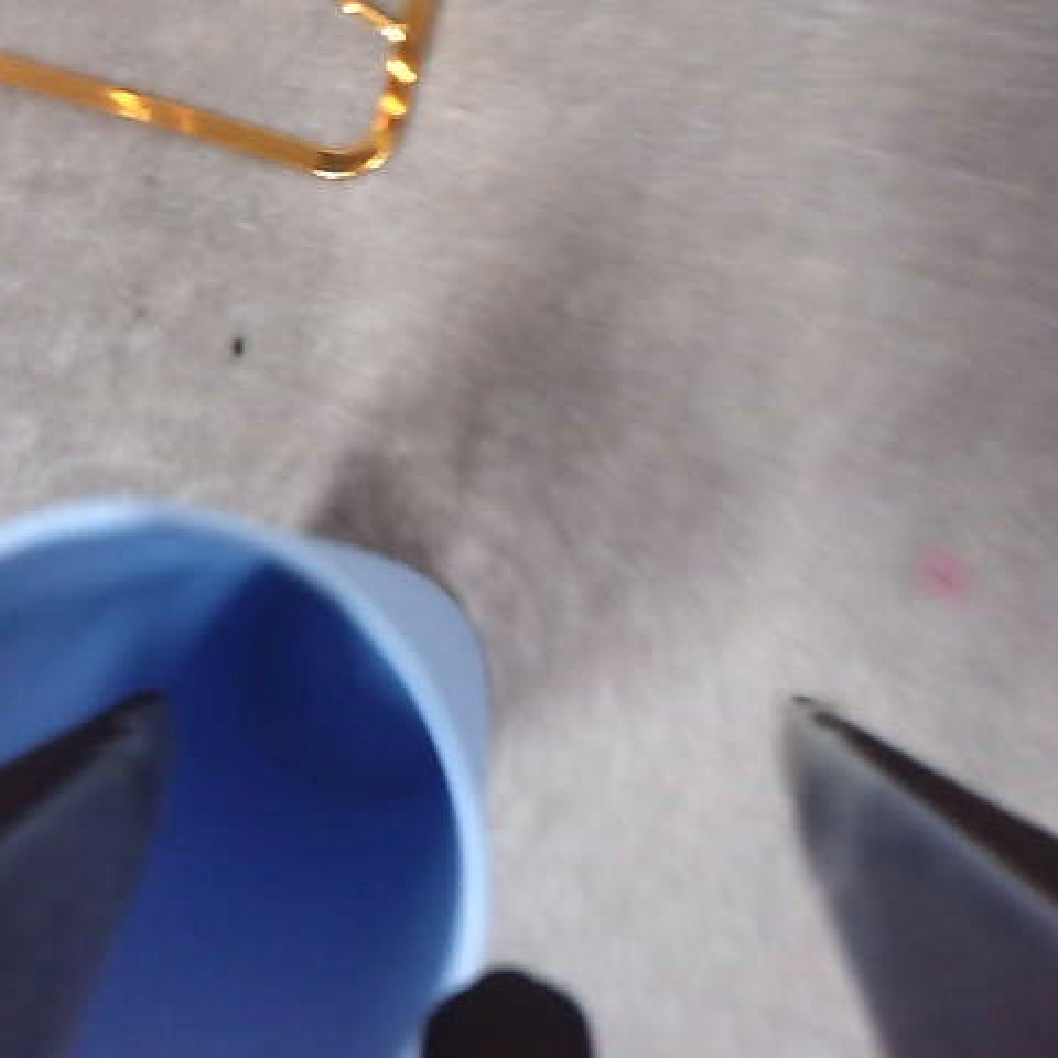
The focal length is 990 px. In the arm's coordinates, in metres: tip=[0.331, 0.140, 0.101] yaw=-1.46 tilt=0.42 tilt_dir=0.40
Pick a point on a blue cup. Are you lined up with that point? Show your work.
Blue cup: pixel (307, 913)
Going straight down, the gripper lands at: (492, 717)
Error right in the image ≈ -0.037 m
Error up in the image ≈ -0.043 m
Image right, in the arm's axes = (cos(yaw), sin(yaw)) = (cos(-1.46), sin(-1.46)) = (0.111, -0.994)
Image up, in the arm's axes = (-sin(yaw), cos(yaw)) = (0.994, 0.111)
Move = error right * image right + error up * image up = -0.037 * (0.111, -0.994) + (-0.043) * (0.994, 0.111) = (-0.047, 0.032) m
New position = tip + move = (0.331, 0.140) + (-0.047, 0.032) = (0.284, 0.172) m
Length of the move = sqrt((-0.047)^2 + 0.032^2) = 0.057 m
Lined up (within 0.02 m)? 0.057 >= 0.02, so no
